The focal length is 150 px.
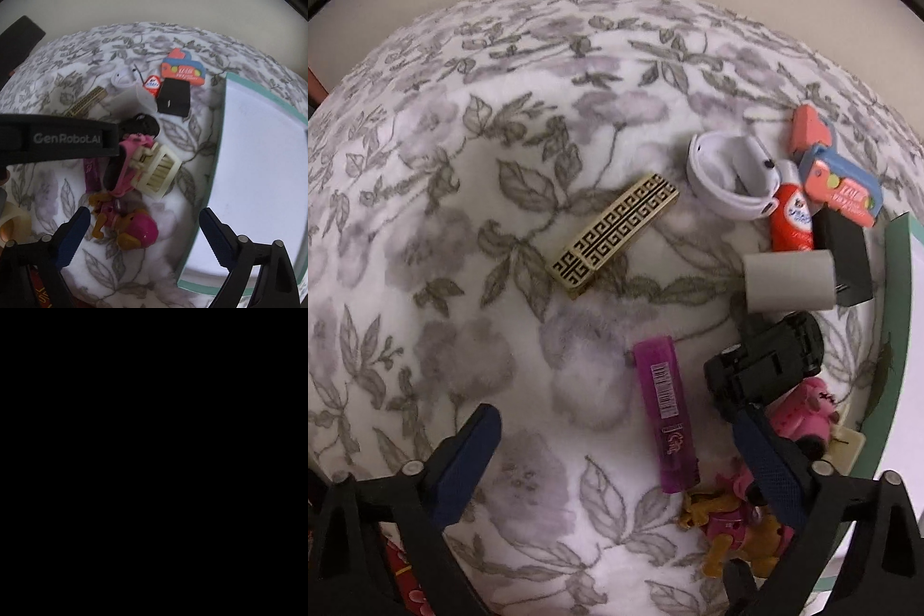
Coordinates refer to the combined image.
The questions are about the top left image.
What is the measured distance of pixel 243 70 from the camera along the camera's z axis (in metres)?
0.236

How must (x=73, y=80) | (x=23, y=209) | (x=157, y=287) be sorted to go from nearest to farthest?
(x=157, y=287), (x=23, y=209), (x=73, y=80)

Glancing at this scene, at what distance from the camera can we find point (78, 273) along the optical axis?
119 mm

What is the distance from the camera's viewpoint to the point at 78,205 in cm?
15.6

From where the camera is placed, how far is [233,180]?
0.156 meters

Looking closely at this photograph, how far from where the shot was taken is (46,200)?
15.9cm

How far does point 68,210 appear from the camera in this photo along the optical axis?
0.154 meters

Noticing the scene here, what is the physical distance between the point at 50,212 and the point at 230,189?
0.236 m

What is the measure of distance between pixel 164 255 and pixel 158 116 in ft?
0.573

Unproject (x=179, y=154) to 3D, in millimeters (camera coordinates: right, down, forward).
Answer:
(30, 1, 175)

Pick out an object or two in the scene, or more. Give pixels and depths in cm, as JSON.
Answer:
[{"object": "teal-rimmed tray", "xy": [217, 151], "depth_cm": 15.1}]

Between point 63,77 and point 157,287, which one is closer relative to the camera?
point 157,287

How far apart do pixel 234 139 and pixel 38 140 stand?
20.3cm

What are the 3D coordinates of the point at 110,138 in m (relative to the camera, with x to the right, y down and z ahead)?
(-0.027, -0.010, 0.086)

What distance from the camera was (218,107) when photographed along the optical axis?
0.198 m

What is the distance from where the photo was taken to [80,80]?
0.245 metres

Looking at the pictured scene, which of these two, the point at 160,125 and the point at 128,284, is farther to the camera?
the point at 160,125

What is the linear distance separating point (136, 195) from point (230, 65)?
0.312 m
